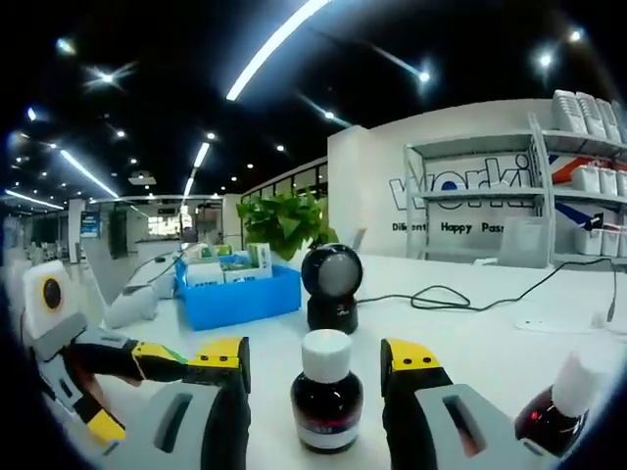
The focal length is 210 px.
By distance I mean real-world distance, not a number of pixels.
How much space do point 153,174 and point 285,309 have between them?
683.8cm

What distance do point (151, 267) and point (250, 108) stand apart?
292.7 centimetres

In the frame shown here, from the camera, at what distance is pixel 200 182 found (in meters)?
5.690

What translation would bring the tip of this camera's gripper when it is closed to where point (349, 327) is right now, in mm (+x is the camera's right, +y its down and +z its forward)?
(29, 72, 162)

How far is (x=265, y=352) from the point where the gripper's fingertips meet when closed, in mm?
171

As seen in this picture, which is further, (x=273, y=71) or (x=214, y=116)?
(x=214, y=116)

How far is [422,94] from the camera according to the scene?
6.624 feet

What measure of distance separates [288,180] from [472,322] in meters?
5.646

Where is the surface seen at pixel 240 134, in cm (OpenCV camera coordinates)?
(-159.0, -209.8, 344.8)

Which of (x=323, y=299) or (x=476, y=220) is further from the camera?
(x=476, y=220)

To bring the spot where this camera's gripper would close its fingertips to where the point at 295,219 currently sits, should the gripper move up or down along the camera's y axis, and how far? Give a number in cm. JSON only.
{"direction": "up", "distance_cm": 12.5}

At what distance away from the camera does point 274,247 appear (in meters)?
0.632

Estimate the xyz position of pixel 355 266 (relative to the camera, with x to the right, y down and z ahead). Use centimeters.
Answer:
(4.9, 3.7, 30.3)

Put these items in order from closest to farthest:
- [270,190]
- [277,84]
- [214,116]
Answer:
[277,84], [214,116], [270,190]

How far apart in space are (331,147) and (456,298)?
3451mm

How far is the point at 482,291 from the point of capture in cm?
39.7

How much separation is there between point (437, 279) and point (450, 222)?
6.639 ft

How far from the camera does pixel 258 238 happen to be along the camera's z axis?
0.634m

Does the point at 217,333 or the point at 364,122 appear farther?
the point at 364,122

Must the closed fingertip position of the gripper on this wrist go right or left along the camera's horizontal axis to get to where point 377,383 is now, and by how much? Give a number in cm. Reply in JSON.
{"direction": "right", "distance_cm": 4.7}

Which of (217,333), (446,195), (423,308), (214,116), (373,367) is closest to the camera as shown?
(373,367)

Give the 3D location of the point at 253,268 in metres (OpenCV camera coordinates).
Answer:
(-0.140, 0.055, 0.405)

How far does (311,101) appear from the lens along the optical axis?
2581mm

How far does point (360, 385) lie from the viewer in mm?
102

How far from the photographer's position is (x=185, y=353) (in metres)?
0.206

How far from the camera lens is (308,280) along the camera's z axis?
0.295m

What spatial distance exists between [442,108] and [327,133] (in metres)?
2.157
